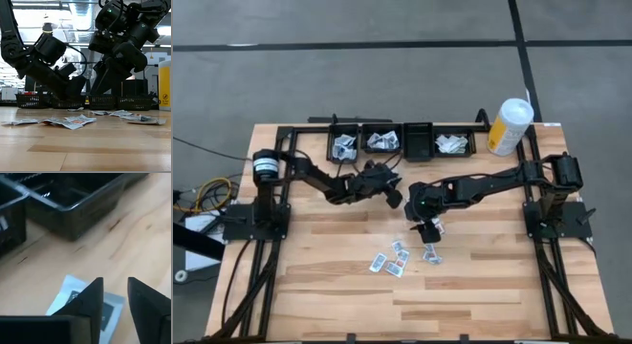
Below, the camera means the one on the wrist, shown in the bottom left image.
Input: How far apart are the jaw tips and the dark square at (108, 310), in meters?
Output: 0.029
